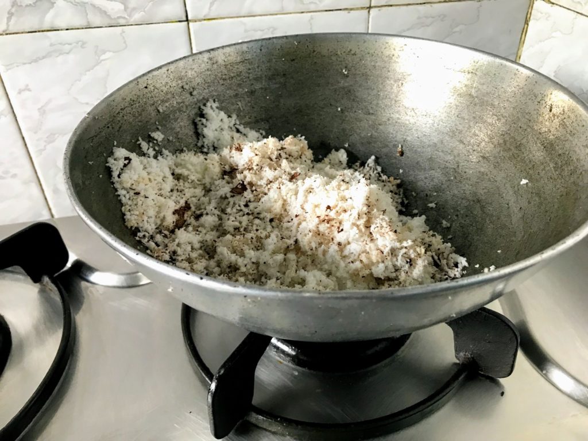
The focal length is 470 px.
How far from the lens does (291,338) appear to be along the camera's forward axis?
1.19ft

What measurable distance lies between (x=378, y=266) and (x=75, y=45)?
0.49m

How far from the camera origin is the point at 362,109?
2.15 feet

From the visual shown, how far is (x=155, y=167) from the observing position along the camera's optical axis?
56cm

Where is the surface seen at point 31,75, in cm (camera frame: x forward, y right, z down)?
(63, -35, -19)

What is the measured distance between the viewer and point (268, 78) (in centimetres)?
63

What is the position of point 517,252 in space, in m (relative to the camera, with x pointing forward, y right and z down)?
(0.48, 0.23, 0.03)

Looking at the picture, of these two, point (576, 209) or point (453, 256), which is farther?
point (453, 256)

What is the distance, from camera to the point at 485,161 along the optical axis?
0.58 meters

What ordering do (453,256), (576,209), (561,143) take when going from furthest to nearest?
1. (453,256)
2. (561,143)
3. (576,209)

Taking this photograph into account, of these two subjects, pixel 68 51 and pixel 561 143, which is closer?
pixel 561 143

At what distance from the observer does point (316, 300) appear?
29cm

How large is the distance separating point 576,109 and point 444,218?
0.21 metres

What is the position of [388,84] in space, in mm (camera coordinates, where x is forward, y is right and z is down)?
(633, 127, -182)

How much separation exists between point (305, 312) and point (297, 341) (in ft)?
0.65

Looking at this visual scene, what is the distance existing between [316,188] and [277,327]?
256mm

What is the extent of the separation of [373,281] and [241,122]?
29 centimetres

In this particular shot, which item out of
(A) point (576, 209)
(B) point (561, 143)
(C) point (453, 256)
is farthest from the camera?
(C) point (453, 256)

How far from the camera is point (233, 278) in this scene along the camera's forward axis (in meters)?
0.50

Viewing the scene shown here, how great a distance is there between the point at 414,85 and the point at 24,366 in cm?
58

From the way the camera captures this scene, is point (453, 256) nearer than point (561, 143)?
No

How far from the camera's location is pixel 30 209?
739 millimetres

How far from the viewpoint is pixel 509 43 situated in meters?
0.76
